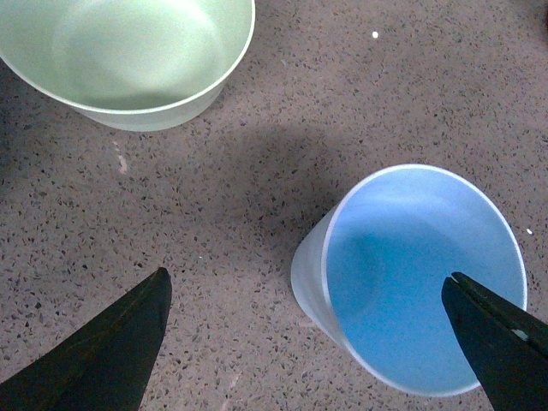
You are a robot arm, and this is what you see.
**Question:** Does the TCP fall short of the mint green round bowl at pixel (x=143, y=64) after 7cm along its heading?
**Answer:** Yes.

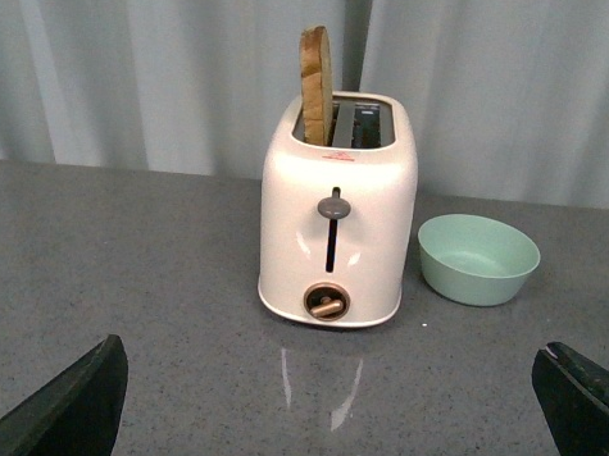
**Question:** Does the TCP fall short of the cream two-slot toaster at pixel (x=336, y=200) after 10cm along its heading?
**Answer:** Yes.

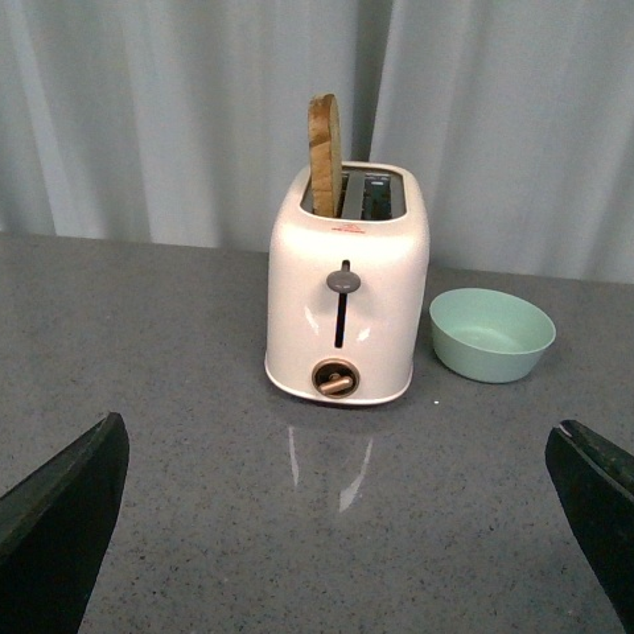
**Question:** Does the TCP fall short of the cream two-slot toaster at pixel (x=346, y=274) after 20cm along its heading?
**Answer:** Yes.

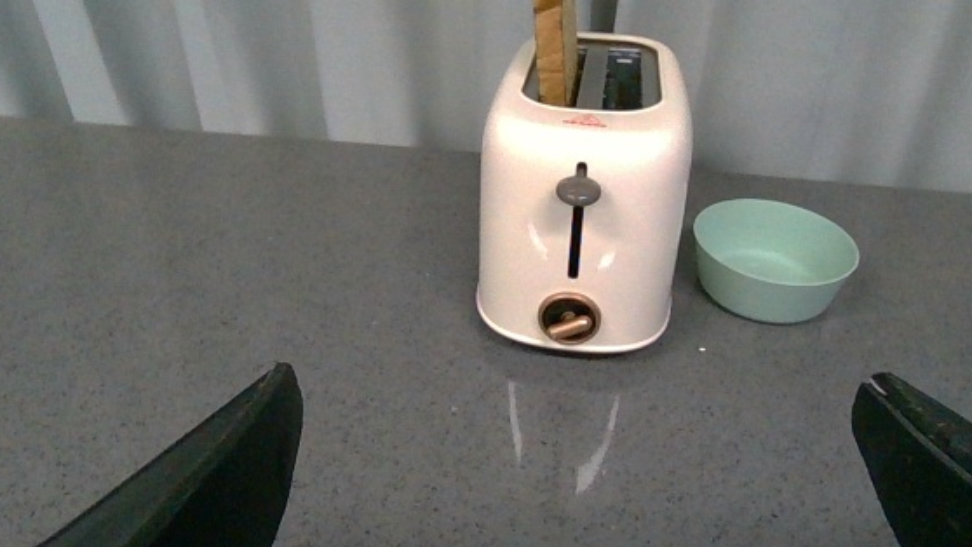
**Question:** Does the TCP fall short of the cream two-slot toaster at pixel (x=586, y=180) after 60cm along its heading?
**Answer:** No.

